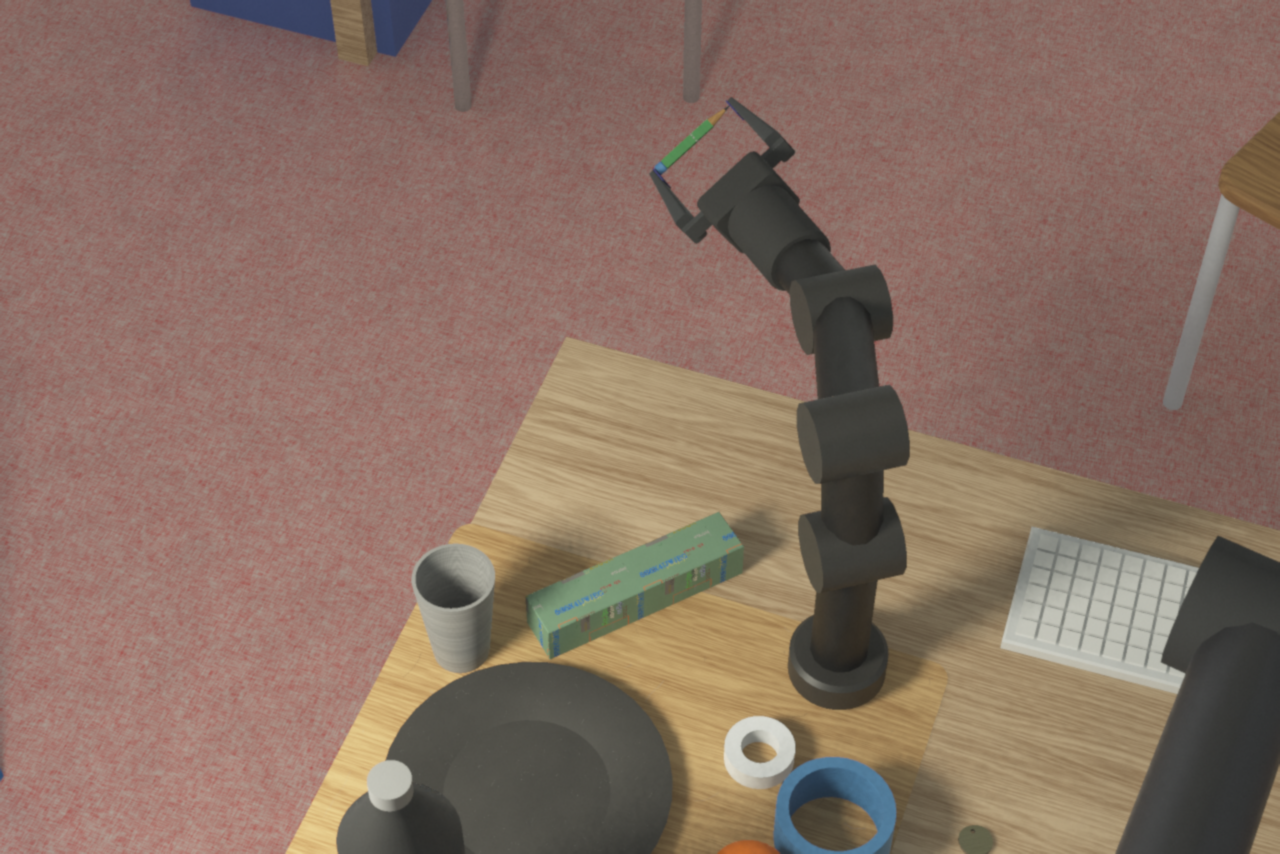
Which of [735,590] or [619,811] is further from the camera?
[735,590]

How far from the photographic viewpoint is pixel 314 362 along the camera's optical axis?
130.30 inches

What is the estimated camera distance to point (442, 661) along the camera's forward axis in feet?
6.20

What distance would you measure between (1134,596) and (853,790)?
323 mm

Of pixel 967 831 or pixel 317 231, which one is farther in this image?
pixel 317 231

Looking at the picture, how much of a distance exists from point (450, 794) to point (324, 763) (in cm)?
109.3

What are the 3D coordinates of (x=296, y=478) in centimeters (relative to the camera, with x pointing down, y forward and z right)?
(7.4, 317.0, -49.4)

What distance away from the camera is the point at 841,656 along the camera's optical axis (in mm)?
1837

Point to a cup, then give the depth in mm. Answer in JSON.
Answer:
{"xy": [454, 588], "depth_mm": 1886}

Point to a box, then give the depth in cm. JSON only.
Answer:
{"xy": [634, 585], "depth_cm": 190.4}

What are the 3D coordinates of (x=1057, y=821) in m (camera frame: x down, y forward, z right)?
(0.323, 1.806, 0.342)

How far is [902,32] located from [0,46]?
60.73 inches

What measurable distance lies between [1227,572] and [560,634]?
671mm

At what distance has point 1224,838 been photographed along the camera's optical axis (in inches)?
49.38

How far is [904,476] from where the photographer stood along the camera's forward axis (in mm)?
2033

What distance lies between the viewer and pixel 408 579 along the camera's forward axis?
10.031 feet

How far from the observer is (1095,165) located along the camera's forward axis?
3.57 metres

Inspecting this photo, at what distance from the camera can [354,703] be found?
2930 mm

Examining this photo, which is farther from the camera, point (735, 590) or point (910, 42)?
point (910, 42)
